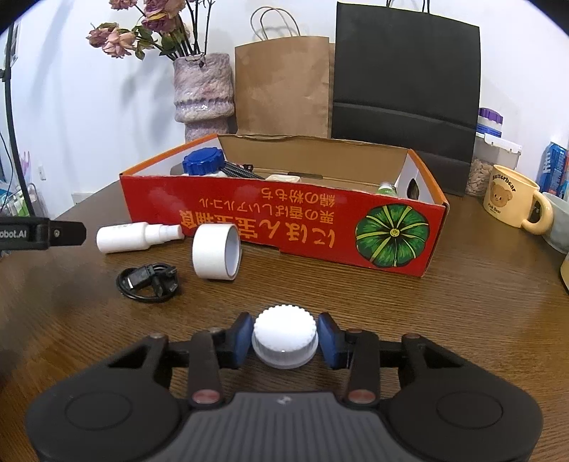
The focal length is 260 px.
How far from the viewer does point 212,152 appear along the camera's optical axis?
30.4 cm

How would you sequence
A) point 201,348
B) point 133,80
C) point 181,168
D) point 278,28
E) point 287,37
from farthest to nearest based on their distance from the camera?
1. point 133,80
2. point 278,28
3. point 287,37
4. point 181,168
5. point 201,348

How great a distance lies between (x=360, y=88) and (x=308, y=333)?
40.7 cm

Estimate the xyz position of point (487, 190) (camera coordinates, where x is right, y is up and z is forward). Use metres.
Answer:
(0.348, 0.114, 0.349)

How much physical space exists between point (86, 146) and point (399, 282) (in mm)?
1147

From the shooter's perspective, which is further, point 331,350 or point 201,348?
point 331,350

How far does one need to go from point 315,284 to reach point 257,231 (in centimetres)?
7.1

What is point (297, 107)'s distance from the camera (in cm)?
44.6

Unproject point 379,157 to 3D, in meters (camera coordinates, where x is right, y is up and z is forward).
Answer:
(0.143, 0.152, 0.369)

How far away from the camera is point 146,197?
0.252m

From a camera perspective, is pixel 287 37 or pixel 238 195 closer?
pixel 238 195

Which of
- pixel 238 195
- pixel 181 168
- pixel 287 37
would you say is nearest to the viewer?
pixel 238 195

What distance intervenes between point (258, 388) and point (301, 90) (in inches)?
19.29

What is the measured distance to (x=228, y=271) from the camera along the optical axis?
205 millimetres

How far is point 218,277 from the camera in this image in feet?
0.654

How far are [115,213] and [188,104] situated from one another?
0.277 metres

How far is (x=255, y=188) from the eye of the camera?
20.8 centimetres

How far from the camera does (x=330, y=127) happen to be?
1.504 feet

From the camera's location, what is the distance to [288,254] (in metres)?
0.241

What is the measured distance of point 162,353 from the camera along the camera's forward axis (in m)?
0.076

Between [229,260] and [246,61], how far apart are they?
1.558ft

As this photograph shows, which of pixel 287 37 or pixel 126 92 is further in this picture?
pixel 126 92

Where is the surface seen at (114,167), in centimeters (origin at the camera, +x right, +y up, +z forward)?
(-62.4, 32.4, 77.3)
